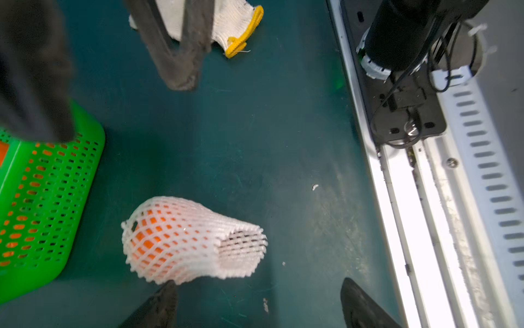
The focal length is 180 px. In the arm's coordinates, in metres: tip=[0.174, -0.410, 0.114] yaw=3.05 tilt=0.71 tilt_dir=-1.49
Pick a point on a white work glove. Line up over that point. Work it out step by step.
White work glove: pixel (237, 18)
Going straight down, the gripper lands at: (272, 250)
Gap right in the image ≈ -0.039 m
Gap up in the image ≈ 0.268 m
Image right, in the arm's axes = (cos(yaw), sin(yaw)) = (cos(3.05), sin(3.05)) = (-0.996, 0.091)
Image up, in the arm's axes = (-sin(yaw), cos(yaw)) = (-0.091, -0.996)
Move = gap right × image right + gap up × image up = -0.039 × (-0.996, 0.091) + 0.268 × (-0.091, -0.996) = (0.014, -0.270) m
New position = tip + move = (0.174, -0.410) + (0.014, -0.270) = (0.188, -0.680) m
Length of the move = √(0.014² + (-0.270)²) = 0.270 m
Lined up to begin with (within 0.02 m)? 0.270 ≥ 0.02, so no
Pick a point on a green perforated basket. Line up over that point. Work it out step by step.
Green perforated basket: pixel (46, 172)
Going straight down, the gripper lands at: (272, 250)
Gap right in the image ≈ -0.213 m
Gap up in the image ≈ 0.072 m
Image right, in the arm's axes = (cos(yaw), sin(yaw)) = (cos(3.05), sin(3.05)) = (-0.996, 0.091)
Image up, in the arm's axes = (-sin(yaw), cos(yaw)) = (-0.091, -0.996)
Move = gap right × image right + gap up × image up = -0.213 × (-0.996, 0.091) + 0.072 × (-0.091, -0.996) = (0.206, -0.091) m
New position = tip + move = (0.174, -0.410) + (0.206, -0.091) = (0.380, -0.501) m
Length of the move = √(0.206² + (-0.091)²) = 0.225 m
Lined up to begin with (within 0.02 m)? 0.225 ≥ 0.02, so no
